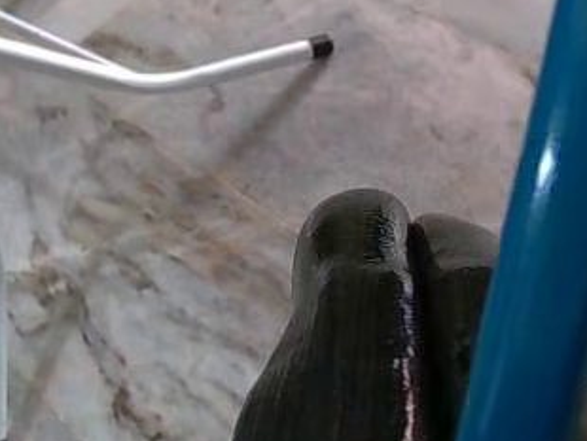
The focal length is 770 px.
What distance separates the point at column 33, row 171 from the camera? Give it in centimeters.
102.8 centimeters.
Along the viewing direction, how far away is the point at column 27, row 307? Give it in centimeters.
92.8 centimeters.
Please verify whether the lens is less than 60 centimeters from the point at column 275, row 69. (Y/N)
N.
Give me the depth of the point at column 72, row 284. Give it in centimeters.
92.1 centimeters.
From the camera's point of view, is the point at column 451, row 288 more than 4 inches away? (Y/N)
N.
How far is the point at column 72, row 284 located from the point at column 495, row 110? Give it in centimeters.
52.6 centimeters.
